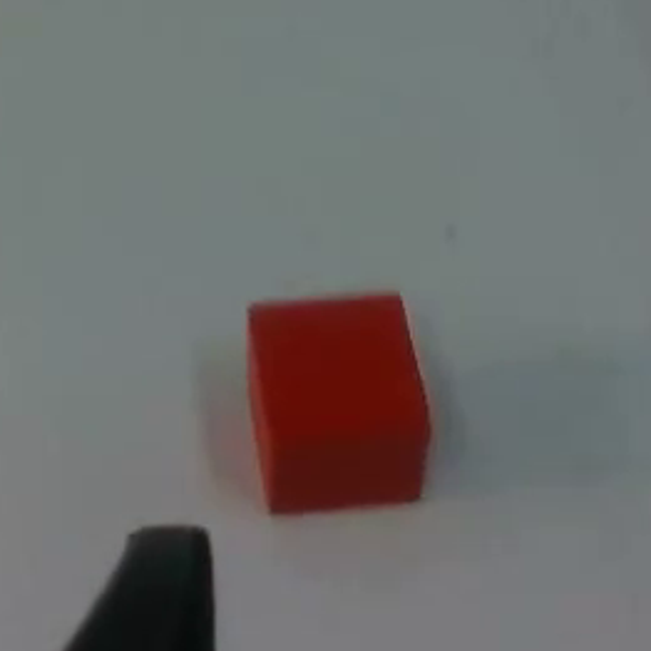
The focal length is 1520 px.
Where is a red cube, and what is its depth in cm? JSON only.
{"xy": [331, 364], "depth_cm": 45.5}
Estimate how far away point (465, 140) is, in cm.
58.1
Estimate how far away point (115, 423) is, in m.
0.498
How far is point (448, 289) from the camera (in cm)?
53.5
